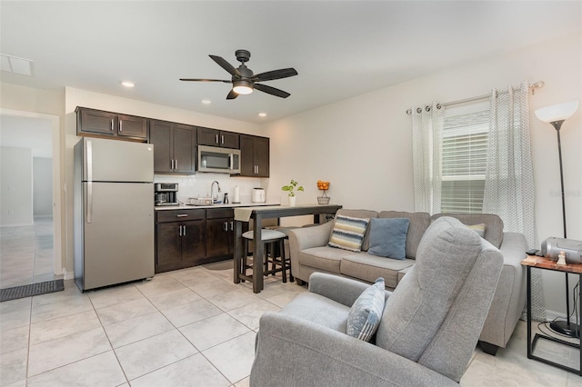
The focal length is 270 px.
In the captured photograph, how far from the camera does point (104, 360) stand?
6.47 ft

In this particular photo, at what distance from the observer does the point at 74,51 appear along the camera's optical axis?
268 cm

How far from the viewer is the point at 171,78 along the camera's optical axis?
11.0ft

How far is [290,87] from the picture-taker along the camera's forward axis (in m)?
3.65

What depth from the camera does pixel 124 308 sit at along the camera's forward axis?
9.32 feet

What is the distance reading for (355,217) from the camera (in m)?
3.56

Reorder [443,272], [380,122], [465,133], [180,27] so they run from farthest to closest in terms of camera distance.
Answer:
[380,122], [465,133], [180,27], [443,272]

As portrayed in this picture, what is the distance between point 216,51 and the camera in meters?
2.68

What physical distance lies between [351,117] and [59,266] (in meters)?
4.70

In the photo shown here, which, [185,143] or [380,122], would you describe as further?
[185,143]

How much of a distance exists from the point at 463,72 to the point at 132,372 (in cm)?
410

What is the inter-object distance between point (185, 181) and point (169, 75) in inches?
76.0

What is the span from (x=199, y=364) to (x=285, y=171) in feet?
12.2

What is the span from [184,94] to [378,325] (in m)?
3.90

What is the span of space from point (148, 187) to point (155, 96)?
54.5 inches

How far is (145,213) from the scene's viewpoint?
143 inches

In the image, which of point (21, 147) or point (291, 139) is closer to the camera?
point (291, 139)

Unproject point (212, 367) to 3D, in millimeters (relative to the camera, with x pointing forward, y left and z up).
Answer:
(1893, 542, -1199)

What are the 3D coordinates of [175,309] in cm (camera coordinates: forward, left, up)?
(281, 119, -119)

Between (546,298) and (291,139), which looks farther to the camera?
(291,139)

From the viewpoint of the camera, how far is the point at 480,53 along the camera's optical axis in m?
2.76

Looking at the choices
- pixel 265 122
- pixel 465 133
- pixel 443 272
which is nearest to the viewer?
pixel 443 272

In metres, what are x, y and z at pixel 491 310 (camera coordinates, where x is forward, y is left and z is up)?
(1.99, -1.45, -0.84)
